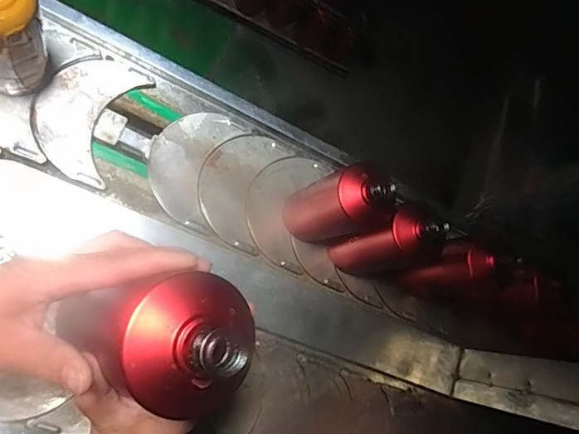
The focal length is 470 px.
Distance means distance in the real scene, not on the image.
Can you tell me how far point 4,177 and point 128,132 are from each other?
0.541 ft

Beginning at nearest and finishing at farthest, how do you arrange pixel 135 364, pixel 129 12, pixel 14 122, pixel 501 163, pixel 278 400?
pixel 135 364 < pixel 14 122 < pixel 278 400 < pixel 501 163 < pixel 129 12

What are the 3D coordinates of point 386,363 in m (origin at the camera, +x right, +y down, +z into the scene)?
(0.147, 0.223, 0.709)

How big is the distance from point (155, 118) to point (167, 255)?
1.446 feet

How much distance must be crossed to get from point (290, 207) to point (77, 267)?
447 millimetres

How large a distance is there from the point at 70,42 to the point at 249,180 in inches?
12.02

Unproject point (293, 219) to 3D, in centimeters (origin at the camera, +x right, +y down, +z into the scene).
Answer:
(0.6, 0.3, 68.7)

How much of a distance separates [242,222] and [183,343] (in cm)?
43.9

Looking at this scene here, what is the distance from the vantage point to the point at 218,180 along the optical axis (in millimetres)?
682

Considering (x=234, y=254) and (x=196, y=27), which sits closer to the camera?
(x=234, y=254)

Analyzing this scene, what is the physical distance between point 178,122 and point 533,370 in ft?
2.00

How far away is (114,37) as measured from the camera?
2.129 feet

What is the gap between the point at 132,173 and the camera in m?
0.64

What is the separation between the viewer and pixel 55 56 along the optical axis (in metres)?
0.61

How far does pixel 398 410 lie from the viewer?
725 millimetres

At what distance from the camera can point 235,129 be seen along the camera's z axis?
2.295 feet

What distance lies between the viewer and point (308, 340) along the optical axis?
0.68 metres

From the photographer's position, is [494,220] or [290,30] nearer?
[494,220]

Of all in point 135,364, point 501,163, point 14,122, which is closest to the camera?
point 135,364

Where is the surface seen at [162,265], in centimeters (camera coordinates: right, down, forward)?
(-7.6, 2.9, 27.7)

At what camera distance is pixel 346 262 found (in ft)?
2.36

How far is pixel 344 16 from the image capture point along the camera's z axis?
54.48 inches

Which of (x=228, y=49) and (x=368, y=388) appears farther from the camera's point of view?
(x=228, y=49)
